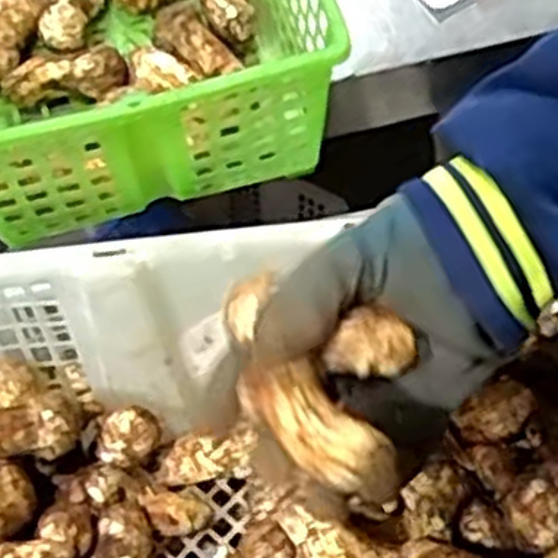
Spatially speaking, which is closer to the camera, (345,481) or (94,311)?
(345,481)

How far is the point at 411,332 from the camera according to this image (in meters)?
0.409

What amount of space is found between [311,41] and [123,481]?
255 millimetres

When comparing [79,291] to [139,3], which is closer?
[79,291]

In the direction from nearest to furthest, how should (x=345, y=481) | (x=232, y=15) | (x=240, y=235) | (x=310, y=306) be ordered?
(x=345, y=481), (x=310, y=306), (x=240, y=235), (x=232, y=15)

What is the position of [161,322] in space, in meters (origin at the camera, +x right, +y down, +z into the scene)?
(-0.061, 0.022, 0.503)

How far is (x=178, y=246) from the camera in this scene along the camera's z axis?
0.474m

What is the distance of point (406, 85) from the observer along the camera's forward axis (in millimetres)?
604

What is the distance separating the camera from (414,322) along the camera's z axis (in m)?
0.408

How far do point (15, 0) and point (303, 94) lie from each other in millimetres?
217

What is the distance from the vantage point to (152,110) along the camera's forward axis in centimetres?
45.1

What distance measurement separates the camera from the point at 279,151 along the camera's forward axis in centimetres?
52.2

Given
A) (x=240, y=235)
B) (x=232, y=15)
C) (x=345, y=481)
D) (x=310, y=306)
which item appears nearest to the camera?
(x=345, y=481)

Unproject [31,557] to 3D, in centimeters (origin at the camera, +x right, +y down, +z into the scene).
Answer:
(-11.7, 13.1, 45.9)

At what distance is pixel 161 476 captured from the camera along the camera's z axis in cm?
56.3

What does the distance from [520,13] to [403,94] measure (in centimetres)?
8.4

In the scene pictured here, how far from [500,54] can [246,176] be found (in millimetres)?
182

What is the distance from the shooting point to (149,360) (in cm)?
52.3

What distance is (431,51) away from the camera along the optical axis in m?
0.595

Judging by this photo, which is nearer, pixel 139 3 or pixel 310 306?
pixel 310 306

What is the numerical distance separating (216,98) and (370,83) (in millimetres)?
167

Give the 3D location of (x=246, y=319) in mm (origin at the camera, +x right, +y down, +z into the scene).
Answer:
(-13, 16, 395)

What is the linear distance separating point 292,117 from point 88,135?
10.8 cm
